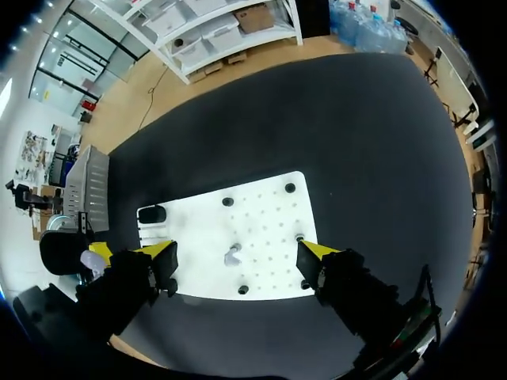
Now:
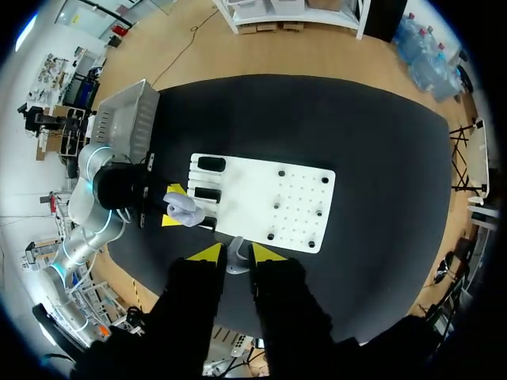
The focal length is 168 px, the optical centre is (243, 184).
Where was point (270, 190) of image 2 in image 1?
[222, 228]
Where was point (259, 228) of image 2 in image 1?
[225, 282]
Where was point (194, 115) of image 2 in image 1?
[135, 168]
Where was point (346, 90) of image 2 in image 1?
[281, 73]
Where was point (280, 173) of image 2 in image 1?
[225, 202]
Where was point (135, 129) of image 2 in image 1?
[87, 195]
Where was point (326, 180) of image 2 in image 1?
[292, 187]
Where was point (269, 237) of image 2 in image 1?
[242, 291]
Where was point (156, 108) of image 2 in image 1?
[107, 172]
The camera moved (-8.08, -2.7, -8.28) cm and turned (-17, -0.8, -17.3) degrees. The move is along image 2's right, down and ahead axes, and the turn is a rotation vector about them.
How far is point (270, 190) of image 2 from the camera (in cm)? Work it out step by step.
Match in image 1: (222, 228)
Lens distortion: small
Corrected for the turn = (222, 228) rotated by (17, 0.8, 17.3) degrees = (220, 170)
Shift in x = 220 - 270 = -50 px
Pixels from centre = 220 - 243 = -23 px
Depth = (focal length * move right - pixels from centre * move ahead) / shift = (168 * (-8.08) - (-23) * (-8.28)) / (-50) = (-1357.44 - 190.44) / (-50) = -1547.88 / (-50) = 31.0 cm
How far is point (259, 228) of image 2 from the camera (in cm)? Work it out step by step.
Match in image 1: (225, 282)
Lens distortion: too large to triangulate
Depth by eye ≈ 31.4 cm
